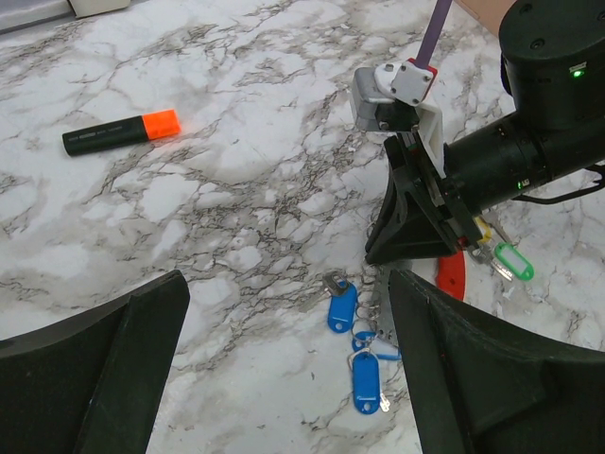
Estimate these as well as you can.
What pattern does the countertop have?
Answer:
It is white with grey, marble-like veins.
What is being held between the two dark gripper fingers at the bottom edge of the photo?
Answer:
Nothing
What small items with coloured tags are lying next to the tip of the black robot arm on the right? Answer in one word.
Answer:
Keys
between pixel x=264, y=209 and pixel x=323, y=394 which is further from camera
Answer:
pixel x=264, y=209
Pixel x=286, y=419 or the orange-capped black marker located at x=114, y=135: which one is farther away from the camera?
Answer:
orange-capped black marker located at x=114, y=135
ok so pixel x=470, y=412 and the green-tagged key located at x=510, y=260, which one is further away from the camera in this shot
Answer:
green-tagged key located at x=510, y=260
